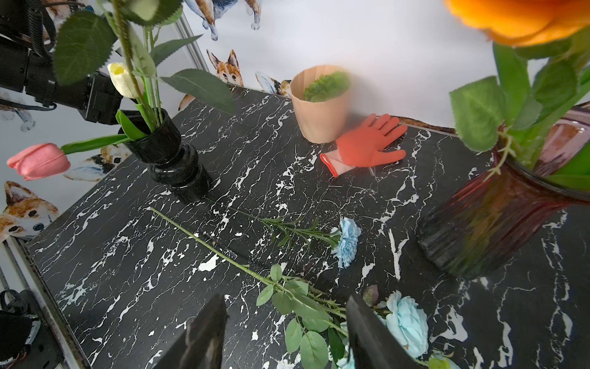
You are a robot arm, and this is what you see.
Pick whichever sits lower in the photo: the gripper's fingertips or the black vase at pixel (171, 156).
the gripper's fingertips

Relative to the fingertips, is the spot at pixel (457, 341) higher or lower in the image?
lower

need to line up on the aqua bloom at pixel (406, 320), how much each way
14.5 cm to the right and 15.9 cm down

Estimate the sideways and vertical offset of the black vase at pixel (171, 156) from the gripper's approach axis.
22.5 cm to the left and 4.1 cm down

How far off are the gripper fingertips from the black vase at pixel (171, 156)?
38.8 cm

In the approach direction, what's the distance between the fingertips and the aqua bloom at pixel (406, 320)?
9.5 cm

